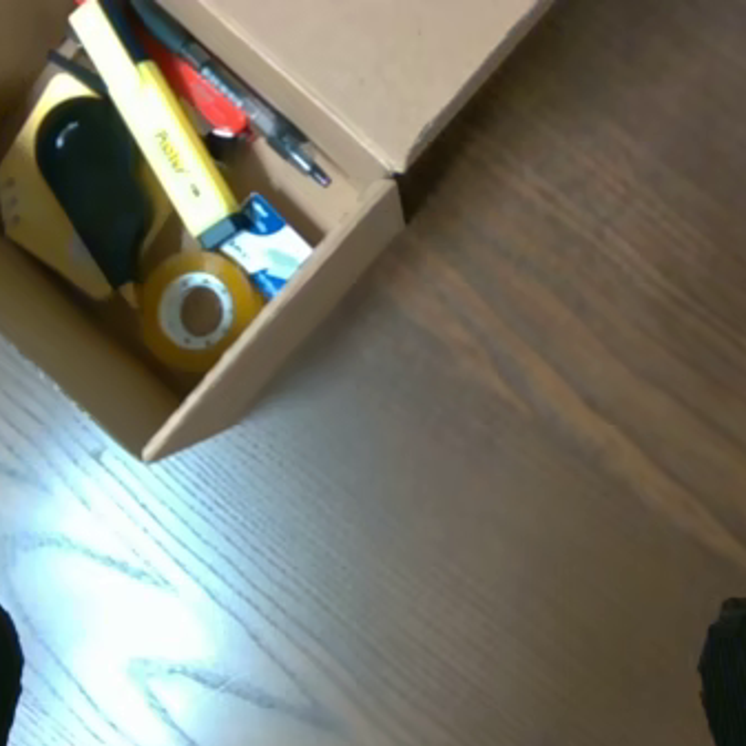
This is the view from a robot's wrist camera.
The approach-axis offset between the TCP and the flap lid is 186 millimetres.
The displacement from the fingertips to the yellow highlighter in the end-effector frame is 90 millimetres to the left, 54 millimetres up and 267 millimetres forward.
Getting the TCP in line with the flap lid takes 11 millimetres to the right and 74 millimetres up.
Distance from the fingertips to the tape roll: 260 millimetres.
